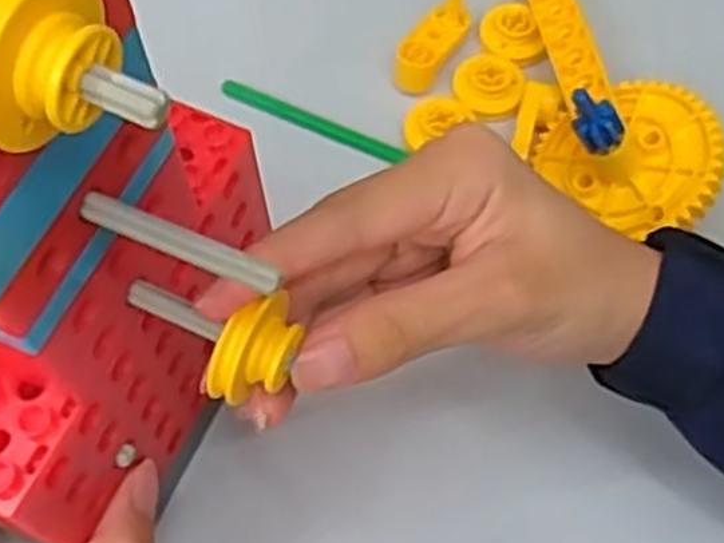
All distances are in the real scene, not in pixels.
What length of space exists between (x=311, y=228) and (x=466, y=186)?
0.047 meters

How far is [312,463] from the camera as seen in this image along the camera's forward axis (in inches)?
14.46

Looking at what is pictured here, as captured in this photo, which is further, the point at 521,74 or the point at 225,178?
the point at 521,74

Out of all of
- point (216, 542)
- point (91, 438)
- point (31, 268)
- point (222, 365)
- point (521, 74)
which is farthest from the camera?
point (521, 74)

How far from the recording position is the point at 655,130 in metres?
0.385

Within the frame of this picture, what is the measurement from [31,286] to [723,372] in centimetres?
19.3

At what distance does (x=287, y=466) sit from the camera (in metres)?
0.367

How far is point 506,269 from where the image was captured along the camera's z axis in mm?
262

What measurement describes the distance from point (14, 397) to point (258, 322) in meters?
0.070

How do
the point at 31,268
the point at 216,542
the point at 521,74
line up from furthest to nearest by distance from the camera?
the point at 521,74 > the point at 216,542 > the point at 31,268

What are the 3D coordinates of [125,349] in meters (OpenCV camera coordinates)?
(-0.064, 0.021, 0.272)

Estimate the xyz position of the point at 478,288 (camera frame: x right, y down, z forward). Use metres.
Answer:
(0.032, 0.004, 0.261)

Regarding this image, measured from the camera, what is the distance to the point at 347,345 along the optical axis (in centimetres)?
26.2

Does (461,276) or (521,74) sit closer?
(461,276)

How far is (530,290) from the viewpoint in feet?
0.857

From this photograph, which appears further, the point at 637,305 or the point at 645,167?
the point at 645,167

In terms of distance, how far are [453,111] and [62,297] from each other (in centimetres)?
23.3

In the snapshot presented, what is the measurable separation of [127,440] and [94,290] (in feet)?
0.260

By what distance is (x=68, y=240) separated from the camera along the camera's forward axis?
0.219 metres

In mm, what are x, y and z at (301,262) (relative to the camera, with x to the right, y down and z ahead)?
(-15, -2, 248)

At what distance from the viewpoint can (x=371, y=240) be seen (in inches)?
10.13

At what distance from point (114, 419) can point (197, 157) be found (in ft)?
0.261

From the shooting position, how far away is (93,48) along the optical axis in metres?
0.164
